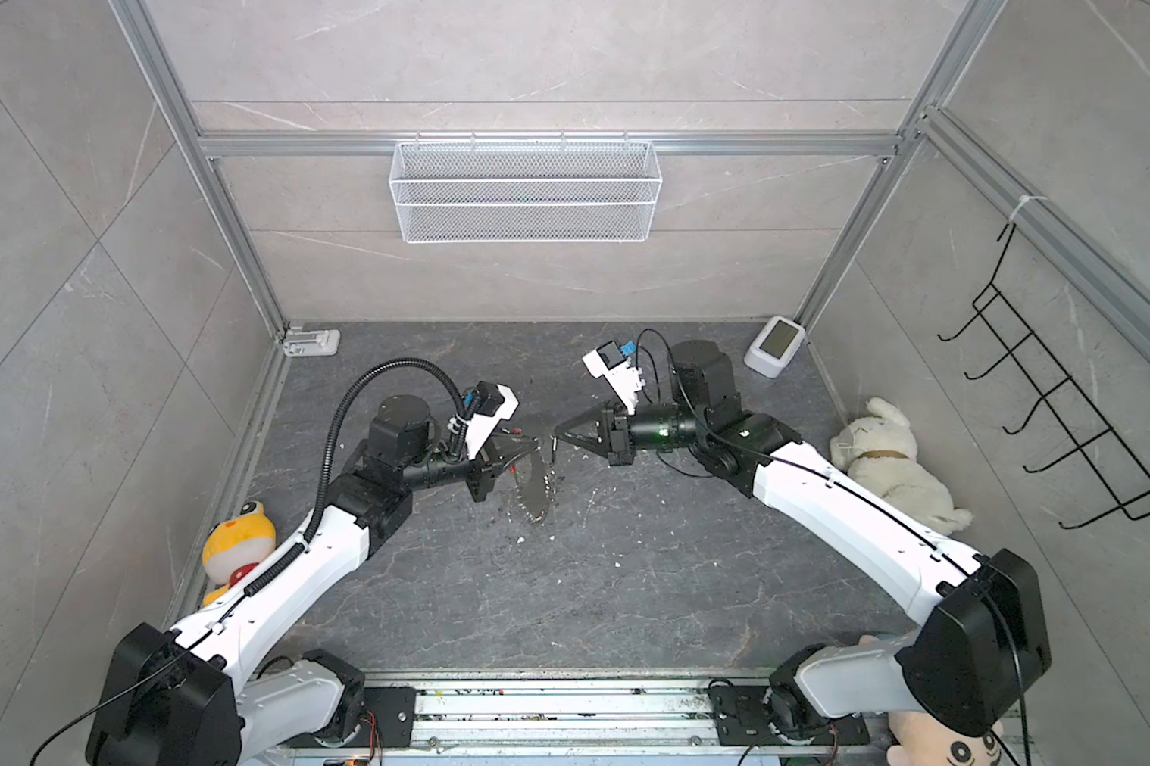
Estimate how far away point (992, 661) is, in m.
0.414
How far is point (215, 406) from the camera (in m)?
1.028
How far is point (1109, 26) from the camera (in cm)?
64.4
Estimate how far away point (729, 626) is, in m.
0.831
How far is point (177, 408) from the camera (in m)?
0.905
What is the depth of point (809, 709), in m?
0.639
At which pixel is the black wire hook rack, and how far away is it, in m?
(1091, 440), 0.642 m
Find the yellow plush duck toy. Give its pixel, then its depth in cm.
(234, 544), 83.1 cm
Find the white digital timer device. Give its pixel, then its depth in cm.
(769, 353), 112.5 cm
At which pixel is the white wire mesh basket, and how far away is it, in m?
(464, 197), 0.904 m
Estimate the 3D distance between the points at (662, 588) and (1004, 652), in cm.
47.2
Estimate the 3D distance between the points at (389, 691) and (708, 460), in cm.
55.5
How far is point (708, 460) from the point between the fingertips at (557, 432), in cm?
20.0
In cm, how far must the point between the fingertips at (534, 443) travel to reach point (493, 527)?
26.1
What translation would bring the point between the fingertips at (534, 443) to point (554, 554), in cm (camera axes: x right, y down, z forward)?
3.7, 20.3, 16.1
